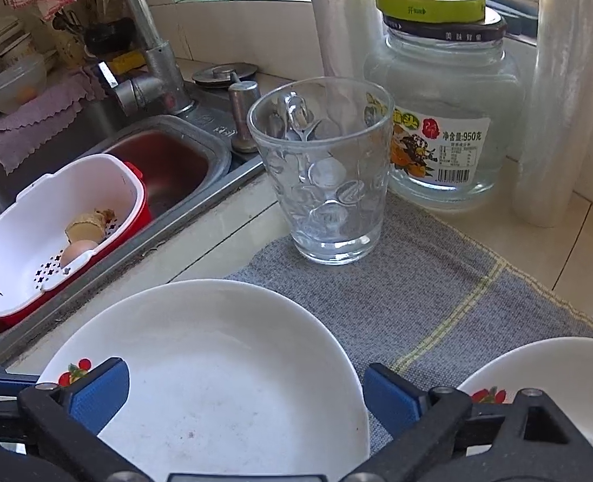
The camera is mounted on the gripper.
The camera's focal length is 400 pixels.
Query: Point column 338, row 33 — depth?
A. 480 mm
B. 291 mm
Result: B
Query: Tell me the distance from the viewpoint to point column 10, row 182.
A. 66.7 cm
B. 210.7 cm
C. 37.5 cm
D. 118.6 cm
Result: A
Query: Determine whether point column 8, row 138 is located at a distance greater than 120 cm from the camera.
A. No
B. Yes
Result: A
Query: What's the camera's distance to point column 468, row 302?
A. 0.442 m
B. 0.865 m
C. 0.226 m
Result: C
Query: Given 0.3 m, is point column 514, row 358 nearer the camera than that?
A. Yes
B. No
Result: A
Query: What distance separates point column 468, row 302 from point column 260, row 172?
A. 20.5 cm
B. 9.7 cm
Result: A
